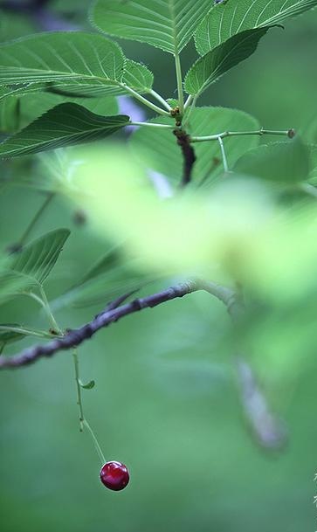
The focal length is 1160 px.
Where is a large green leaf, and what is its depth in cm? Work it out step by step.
Pixel: (206, 153)
Endpoints: (134, 155), (259, 127)
Apparent size = √((259 - 134)² + (155 - 127)²) = 128 px
Actual size ≈ 4.9 cm
Distance = focal length × actual size / apparent size = 1160 × 4.9 / 128 = 44.4 cm
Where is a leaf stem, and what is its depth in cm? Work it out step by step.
Pixel: (240, 134)
Endpoints: (190, 138), (293, 131)
Apparent size = √((293 - 190)² + (138 - 131)²) = 103 px
Actual size ≈ 3.3 cm
Distance = focal length × actual size / apparent size = 1160 × 3.3 / 103 = 37.2 cm
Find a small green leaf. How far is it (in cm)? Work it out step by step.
Pixel: (222, 60)
Endpoints: (185, 88), (268, 28)
Apparent size = √((268 - 185)² + (88 - 28)²) = 102 px
Actual size ≈ 3.0 cm
Distance = focal length × actual size / apparent size = 1160 × 3.0 / 102 = 34.1 cm
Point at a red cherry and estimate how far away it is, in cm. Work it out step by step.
Pixel: (114, 475)
Endpoints: (104, 465), (125, 487)
Apparent size = √((125 - 104)² + (487 - 465)²) = 30 px
Actual size ≈ 1.1 cm
Distance = focal length × actual size / apparent size = 1160 × 1.1 / 30 = 42.5 cm
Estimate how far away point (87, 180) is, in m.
0.497
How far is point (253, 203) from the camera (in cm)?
35.6
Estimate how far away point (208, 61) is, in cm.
34.5
